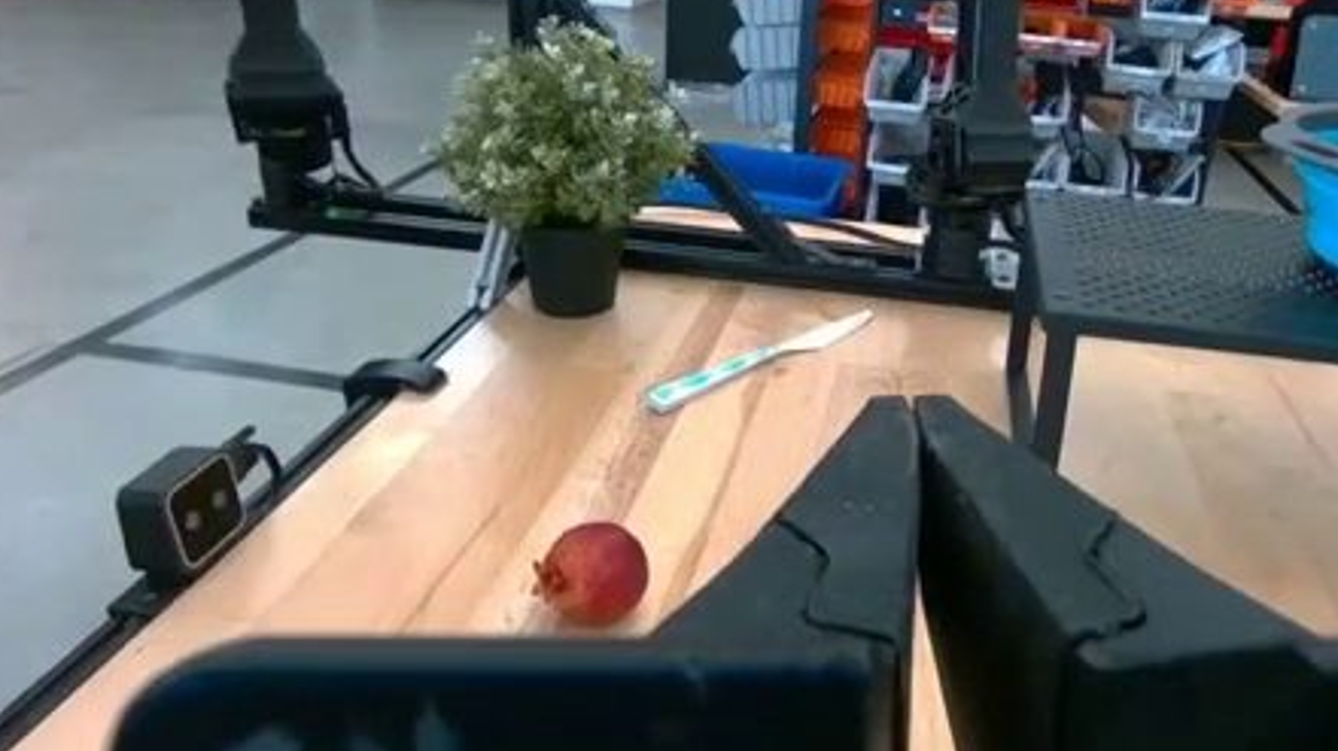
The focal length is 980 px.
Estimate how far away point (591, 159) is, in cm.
67.6
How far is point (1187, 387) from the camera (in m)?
0.724
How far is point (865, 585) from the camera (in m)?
0.063
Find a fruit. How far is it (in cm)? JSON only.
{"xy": [594, 570], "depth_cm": 44.3}
